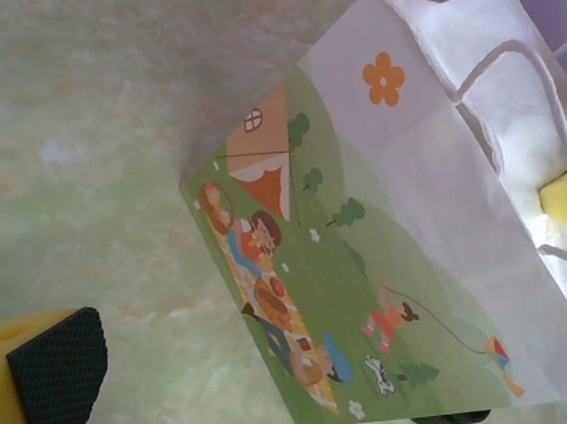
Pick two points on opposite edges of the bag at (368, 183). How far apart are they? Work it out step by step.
Physical span ~ 22.2 cm
Endpoints: (330, 30), (427, 415)
Apparent span = sqrt((427 - 330)**2 + (415 - 30)**2) = 397 px
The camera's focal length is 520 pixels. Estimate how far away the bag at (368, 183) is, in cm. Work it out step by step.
Depth = focal length * physical span / apparent span = 520 * 22.2 / 397 = 29.1 cm
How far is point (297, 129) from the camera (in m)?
0.302
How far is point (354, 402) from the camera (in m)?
0.340
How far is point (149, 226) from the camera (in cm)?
39.8
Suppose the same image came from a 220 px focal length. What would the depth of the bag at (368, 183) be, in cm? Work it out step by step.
Depth = focal length * physical span / apparent span = 220 * 22.2 / 397 = 12.3 cm
